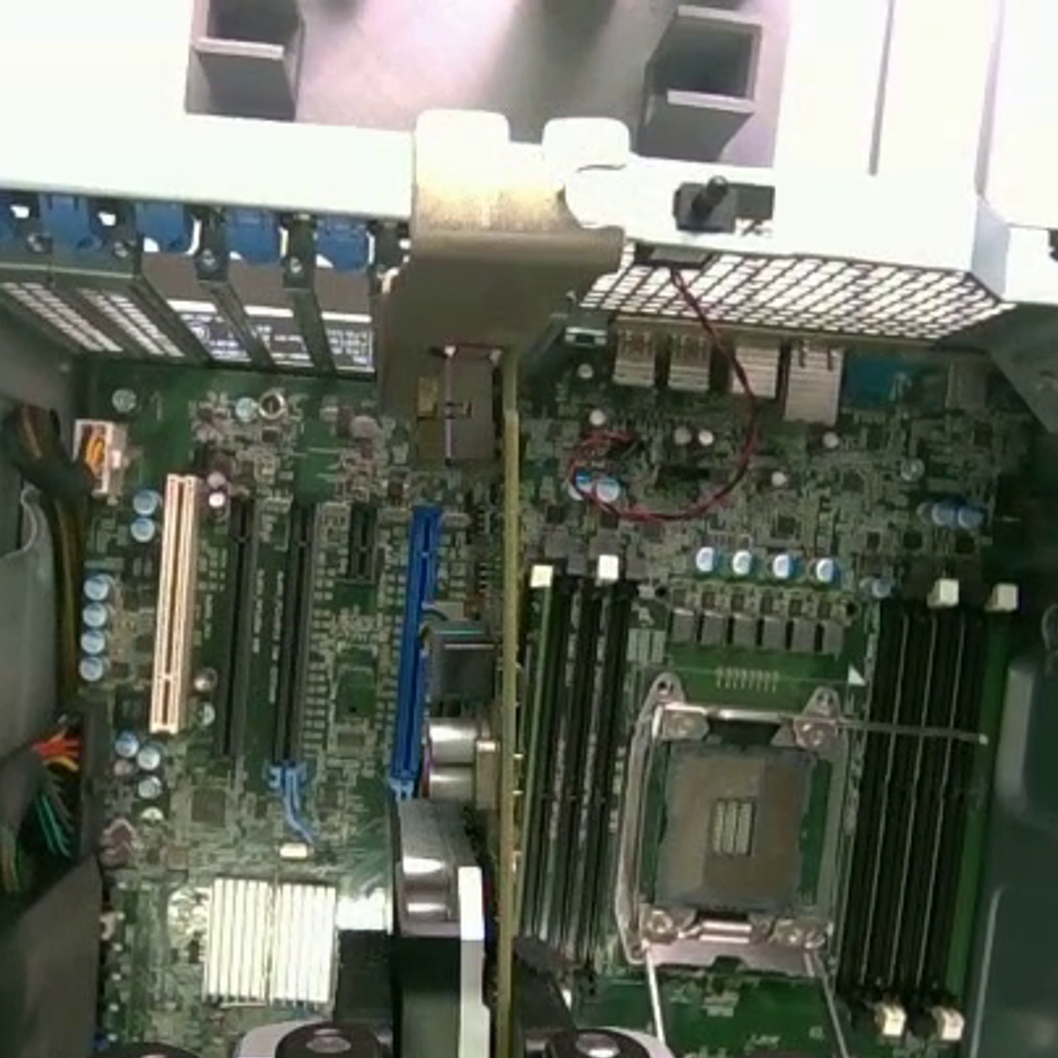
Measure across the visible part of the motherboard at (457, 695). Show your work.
Physical size: about 31.5 cm
Endpoints: (82, 671), (991, 730)
Size in pixels = sqrt((991 - 82)^2 + (730 - 671)^2) = 911 px
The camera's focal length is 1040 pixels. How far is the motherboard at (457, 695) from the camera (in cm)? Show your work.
Depth = focal length * physical size / size in pixels = 1040 * 31.5 / 911 = 36.0 cm
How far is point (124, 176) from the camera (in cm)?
19.9
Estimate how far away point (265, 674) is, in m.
0.356
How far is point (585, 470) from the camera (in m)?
0.352
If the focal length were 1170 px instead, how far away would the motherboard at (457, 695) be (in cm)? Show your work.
Depth = focal length * physical size / size in pixels = 1170 * 31.5 / 911 = 40.5 cm
